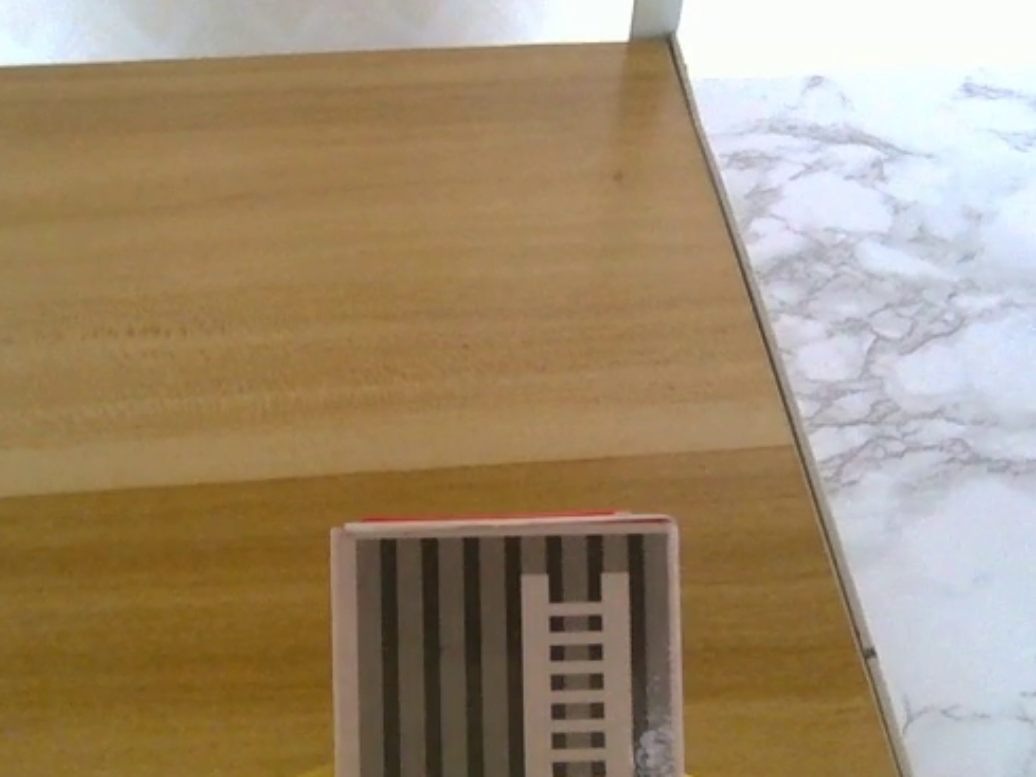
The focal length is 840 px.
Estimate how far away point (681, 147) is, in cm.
18.2
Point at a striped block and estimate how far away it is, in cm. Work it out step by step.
Location: (509, 648)
Opposite edges: (337, 720), (678, 710)
Size in the image = sqrt((678 - 337)^2 + (720 - 710)^2) = 341 px
Real size ≈ 2.6 cm
Distance = focal length * real size / size in the image = 840 * 2.6 / 341 = 6.4 cm
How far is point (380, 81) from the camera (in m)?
0.192
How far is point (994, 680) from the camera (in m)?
0.289
